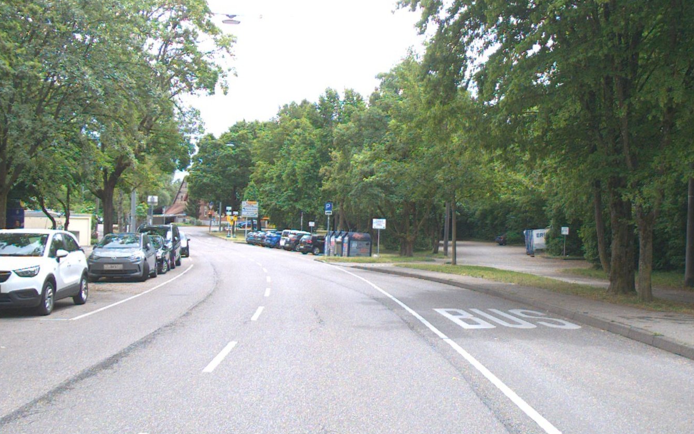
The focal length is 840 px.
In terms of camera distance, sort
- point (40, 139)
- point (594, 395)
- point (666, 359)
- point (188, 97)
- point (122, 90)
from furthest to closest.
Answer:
point (188, 97), point (40, 139), point (122, 90), point (666, 359), point (594, 395)

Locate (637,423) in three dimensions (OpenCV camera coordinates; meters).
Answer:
(2.49, 1.69, 7.09)

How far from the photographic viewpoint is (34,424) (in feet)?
22.8

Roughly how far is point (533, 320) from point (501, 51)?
8057mm

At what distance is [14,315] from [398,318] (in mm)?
7284

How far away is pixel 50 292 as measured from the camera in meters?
16.3

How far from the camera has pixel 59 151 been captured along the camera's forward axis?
24.9 meters

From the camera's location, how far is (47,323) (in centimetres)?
1498

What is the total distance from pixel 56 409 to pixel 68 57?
49.6 ft

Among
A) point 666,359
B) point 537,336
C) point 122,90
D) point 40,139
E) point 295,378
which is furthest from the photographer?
point 40,139

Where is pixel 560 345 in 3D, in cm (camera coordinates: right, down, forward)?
(312, 180, 1218)

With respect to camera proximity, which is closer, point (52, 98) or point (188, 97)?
point (52, 98)

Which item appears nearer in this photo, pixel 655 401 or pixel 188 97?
pixel 655 401

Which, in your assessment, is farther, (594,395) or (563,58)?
(563,58)

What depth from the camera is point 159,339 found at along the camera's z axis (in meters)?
12.9

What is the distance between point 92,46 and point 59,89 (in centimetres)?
322

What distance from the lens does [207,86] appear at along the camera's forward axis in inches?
1534

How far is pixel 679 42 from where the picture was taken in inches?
750

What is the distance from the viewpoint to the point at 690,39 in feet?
63.9

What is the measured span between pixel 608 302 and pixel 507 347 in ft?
27.2

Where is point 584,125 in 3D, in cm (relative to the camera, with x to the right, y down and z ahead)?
(629, -230, 2212)

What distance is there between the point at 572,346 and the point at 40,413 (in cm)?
758

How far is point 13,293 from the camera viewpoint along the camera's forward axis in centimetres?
1547
